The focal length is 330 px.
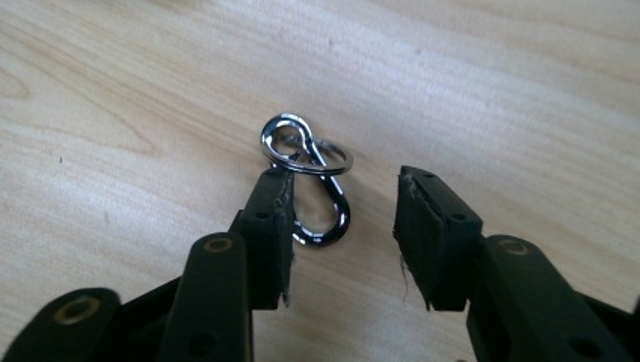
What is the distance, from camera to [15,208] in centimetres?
11.6

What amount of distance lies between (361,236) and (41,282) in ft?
0.382

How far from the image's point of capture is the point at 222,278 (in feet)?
0.200

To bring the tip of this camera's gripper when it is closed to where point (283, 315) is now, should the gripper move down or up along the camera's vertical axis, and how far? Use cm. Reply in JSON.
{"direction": "down", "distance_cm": 4.4}

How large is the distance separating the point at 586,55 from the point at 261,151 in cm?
13.0

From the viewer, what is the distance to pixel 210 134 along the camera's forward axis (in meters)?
0.119

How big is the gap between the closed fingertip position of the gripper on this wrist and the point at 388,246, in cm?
2.7

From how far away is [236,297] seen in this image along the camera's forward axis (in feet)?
0.185

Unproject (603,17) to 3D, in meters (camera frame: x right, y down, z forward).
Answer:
(0.109, -0.063, 0.126)

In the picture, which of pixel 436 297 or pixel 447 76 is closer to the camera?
pixel 436 297

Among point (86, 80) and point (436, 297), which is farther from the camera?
point (86, 80)

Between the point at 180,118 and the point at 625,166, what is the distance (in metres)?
0.171

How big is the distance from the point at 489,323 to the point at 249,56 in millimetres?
109

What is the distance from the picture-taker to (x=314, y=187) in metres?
0.122

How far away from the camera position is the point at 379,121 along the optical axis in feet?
0.401

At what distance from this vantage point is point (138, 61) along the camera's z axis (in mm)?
117

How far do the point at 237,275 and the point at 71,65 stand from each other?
0.108m

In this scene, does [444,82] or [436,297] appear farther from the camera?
[444,82]

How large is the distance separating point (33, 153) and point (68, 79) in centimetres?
2.9

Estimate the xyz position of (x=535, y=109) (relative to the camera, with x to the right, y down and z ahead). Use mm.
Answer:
(83, -27, 125)

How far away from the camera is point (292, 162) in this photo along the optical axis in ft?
0.374

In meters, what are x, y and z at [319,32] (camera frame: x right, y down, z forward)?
(0.000, -0.055, 0.120)

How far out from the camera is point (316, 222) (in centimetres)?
12.2

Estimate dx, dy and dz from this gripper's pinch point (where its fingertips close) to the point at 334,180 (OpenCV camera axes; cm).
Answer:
(-0.3, -0.7, 0.8)

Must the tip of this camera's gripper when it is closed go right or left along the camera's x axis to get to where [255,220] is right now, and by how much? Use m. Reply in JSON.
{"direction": "left", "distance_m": 0.023}
